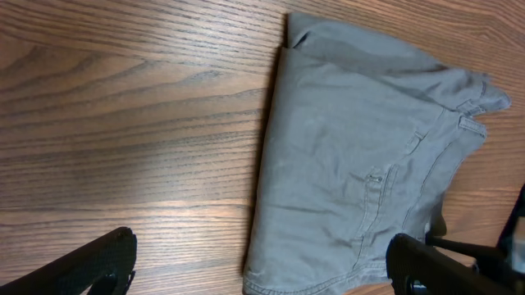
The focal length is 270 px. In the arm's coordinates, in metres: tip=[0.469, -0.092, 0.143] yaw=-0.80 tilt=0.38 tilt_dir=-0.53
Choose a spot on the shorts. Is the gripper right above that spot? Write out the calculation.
Shorts: at (353, 156)
Spot straight below the gripper: (199, 130)
Gap right in the picture ≈ 0.154 m
Gap up in the picture ≈ -0.039 m
Picture right, in the arm's axes = (cos(yaw), sin(yaw)) = (cos(-0.80), sin(-0.80)) = (0.697, -0.717)
Picture up, in the arm's axes = (-sin(yaw), cos(yaw)) = (0.717, 0.697)
Move = gap right * picture right + gap up * picture up = 0.154 * (0.697, -0.717) + (-0.039) * (0.717, 0.697) = (0.079, -0.138) m
Target = tip + move = (0.469, -0.092) + (0.079, -0.138) = (0.548, -0.230) m
Length of the move = sqrt(0.079^2 + (-0.138)^2) = 0.159 m
Lined up (within 0.02 m)? 0.159 >= 0.02, so no
